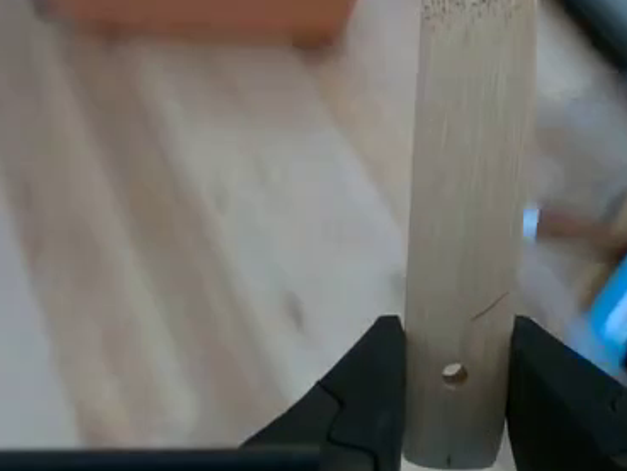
Input: Can you tell how far the wooden turner at (473,158) is from the camera in cm?
Output: around 8.7 centimetres
Input: Compute the depth of pixel (400,158) in camera coordinates. Measure in cm.
Output: around 33.1 centimetres
Input: Please tell me the depth of pixel (328,410) as seen from the camera. Measure in cm.
Output: around 6.8 centimetres
Input: Find the distance between pixel (328,410) and the wooden turner at (473,158). Measure in cm.
Output: around 4.6 centimetres
Input: depth check: pixel (282,259) beyond pixel (31,28)?
Output: no
Input: I want the one farther from the camera, pixel (19,55) or pixel (179,408).
Output: pixel (19,55)
